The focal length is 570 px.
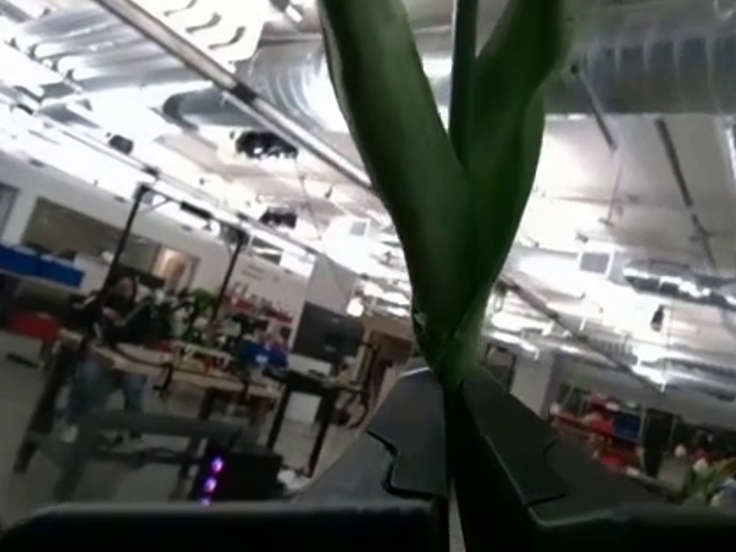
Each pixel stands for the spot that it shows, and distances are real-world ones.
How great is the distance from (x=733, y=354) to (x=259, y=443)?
385.1 cm

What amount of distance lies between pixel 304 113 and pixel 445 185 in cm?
335.6

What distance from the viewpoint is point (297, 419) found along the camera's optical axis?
4.683 m

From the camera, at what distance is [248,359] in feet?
13.073

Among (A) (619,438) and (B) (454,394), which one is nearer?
(B) (454,394)

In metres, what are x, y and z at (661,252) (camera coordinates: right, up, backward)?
(2.427, 0.196, -4.571)

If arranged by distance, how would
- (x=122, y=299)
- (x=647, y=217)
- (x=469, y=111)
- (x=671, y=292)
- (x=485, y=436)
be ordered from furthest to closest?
1. (x=671, y=292)
2. (x=647, y=217)
3. (x=122, y=299)
4. (x=469, y=111)
5. (x=485, y=436)

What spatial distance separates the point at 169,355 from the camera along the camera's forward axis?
3.459 meters

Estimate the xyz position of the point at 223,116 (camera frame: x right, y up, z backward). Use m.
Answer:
(-1.035, 1.146, -4.201)

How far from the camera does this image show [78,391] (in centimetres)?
332.6

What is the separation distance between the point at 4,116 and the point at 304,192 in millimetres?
2516

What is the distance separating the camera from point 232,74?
319.5cm

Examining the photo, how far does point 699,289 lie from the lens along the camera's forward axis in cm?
452.2

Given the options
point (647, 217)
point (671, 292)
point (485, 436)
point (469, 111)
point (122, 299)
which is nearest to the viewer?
point (485, 436)

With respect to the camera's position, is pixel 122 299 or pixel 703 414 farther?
pixel 703 414

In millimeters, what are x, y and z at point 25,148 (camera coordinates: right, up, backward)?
(-2834, 1053, -4874)

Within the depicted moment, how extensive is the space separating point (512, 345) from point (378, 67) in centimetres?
520.4

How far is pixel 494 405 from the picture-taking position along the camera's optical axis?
0.084 metres

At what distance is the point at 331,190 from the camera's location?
16.294 ft

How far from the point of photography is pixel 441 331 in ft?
0.314

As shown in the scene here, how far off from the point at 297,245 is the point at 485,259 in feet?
15.949

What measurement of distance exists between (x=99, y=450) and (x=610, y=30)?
130.19 inches

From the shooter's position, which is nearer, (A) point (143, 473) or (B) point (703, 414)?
(A) point (143, 473)
